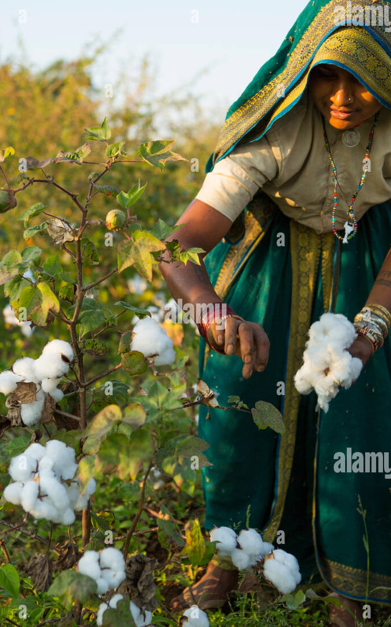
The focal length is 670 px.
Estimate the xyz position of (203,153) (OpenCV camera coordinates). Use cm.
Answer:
(8, -166, 700)

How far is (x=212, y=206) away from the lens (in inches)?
64.7

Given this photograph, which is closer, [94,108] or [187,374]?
[187,374]

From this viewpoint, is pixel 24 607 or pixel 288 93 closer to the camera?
pixel 24 607

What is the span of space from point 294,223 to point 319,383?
1.84ft

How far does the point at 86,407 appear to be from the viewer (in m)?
1.36

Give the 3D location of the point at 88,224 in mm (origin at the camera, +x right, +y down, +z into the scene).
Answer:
(-198, -165, 1238)

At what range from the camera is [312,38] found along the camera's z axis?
5.21 feet

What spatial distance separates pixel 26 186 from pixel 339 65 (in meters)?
0.73

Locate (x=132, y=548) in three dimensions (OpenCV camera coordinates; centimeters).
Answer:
(-20, 77, 214)

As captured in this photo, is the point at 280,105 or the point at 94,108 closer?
the point at 280,105

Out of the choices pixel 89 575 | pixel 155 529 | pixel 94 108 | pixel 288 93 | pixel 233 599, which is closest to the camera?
pixel 89 575

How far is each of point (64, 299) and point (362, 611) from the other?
124 cm

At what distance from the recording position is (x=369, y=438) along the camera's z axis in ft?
6.28

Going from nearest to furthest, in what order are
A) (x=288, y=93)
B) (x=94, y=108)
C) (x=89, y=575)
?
(x=89, y=575)
(x=288, y=93)
(x=94, y=108)

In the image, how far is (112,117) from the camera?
16.2 feet

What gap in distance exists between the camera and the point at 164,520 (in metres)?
1.26

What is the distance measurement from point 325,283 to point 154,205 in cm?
267

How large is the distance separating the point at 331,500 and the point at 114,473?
87 cm

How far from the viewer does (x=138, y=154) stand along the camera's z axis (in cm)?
128

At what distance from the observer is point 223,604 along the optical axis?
1.86m

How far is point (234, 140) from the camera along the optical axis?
1654 millimetres

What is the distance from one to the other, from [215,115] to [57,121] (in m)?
3.28
